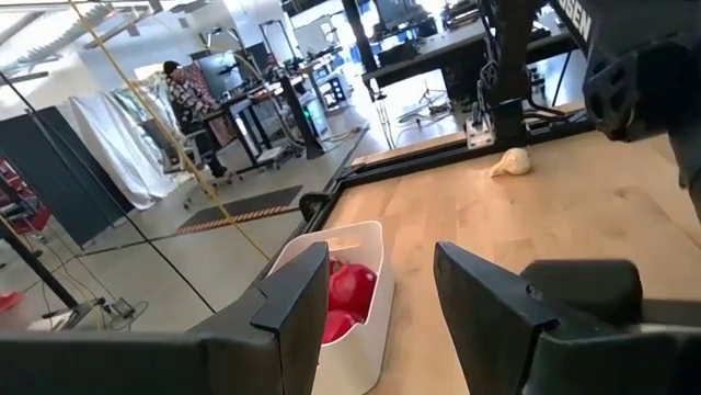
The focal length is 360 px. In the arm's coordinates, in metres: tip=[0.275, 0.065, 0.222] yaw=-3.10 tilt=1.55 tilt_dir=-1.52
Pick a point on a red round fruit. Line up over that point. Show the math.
Red round fruit: at (354, 279)
Going straight down, the gripper lands: below the picture
Offset right in the picture ≈ -0.073 m
Offset up in the picture ≈ 0.246 m
Picture right, in the arm's axes = (cos(yaw), sin(yaw)) = (cos(-3.10), sin(-3.10)) = (-0.999, -0.042)
Picture up, in the arm's axes = (-sin(yaw), cos(yaw)) = (0.042, -0.999)
Move = offset right × picture right + offset up × picture up = -0.073 × (-0.999, -0.042) + 0.246 × (0.042, -0.999) = (0.083, -0.243) m
New position = tip + move = (0.275, 0.065) + (0.083, -0.243) = (0.358, -0.178) m
Length of the move = √(0.083² + (-0.243)²) = 0.257 m
Lined up to begin with (within 0.02 m)? 0.257 ≥ 0.02, so no
